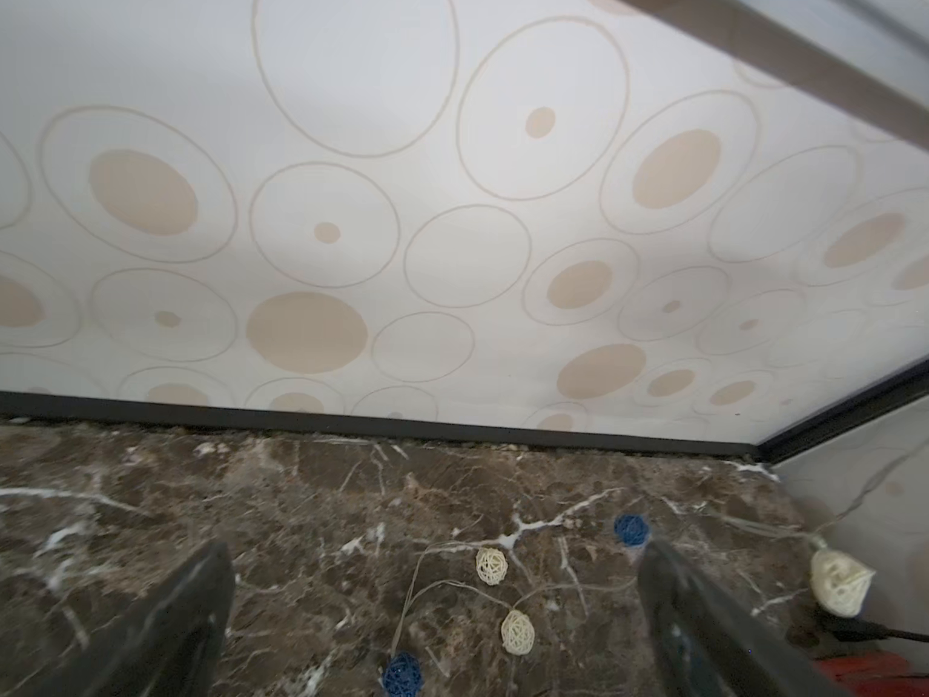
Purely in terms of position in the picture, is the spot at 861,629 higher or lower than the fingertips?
lower
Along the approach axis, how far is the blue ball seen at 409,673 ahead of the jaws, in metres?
~0.115 m
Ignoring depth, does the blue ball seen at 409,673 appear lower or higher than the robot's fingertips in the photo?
lower
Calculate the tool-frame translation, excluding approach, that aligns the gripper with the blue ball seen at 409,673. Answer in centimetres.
left: 2.0 cm, down: 28.9 cm
